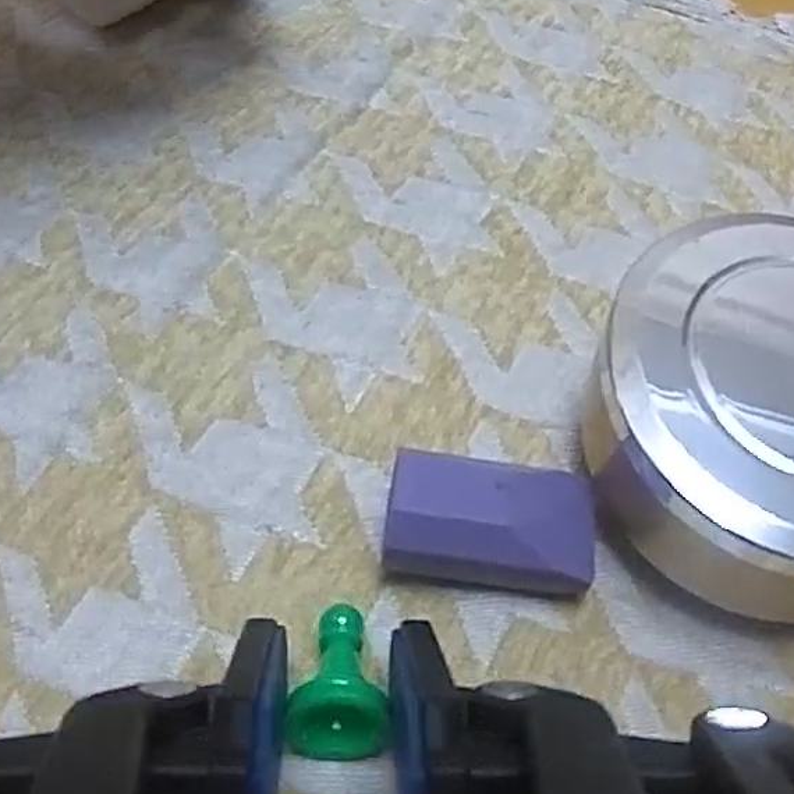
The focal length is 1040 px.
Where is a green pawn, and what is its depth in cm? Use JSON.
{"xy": [336, 713], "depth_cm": 14.9}
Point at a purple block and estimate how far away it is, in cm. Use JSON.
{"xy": [460, 518], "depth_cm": 17.5}
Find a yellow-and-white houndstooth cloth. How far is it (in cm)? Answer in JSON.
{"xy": [42, 348], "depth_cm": 21.5}
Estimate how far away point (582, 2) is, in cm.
31.4
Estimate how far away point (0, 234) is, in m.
0.238
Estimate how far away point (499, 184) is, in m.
0.253
